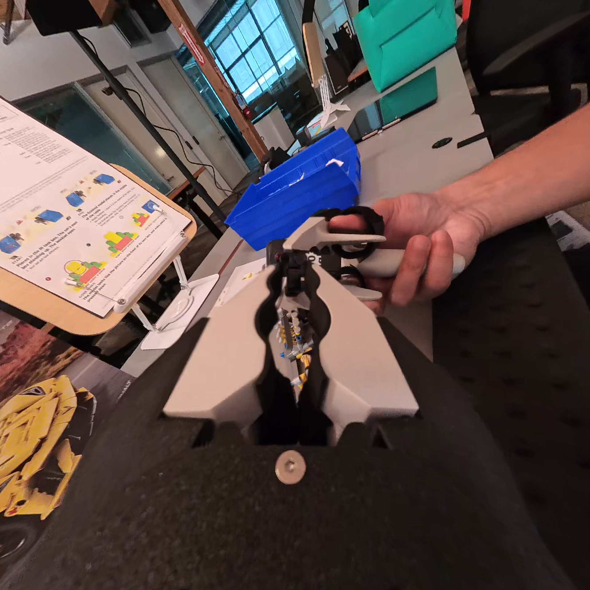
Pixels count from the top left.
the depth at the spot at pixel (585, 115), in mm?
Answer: 220 mm
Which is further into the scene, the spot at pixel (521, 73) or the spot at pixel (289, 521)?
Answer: the spot at pixel (521, 73)
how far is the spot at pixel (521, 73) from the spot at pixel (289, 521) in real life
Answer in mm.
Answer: 1361 mm
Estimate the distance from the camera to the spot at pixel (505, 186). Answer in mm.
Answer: 230 mm
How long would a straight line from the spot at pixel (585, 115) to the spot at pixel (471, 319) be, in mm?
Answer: 211 mm
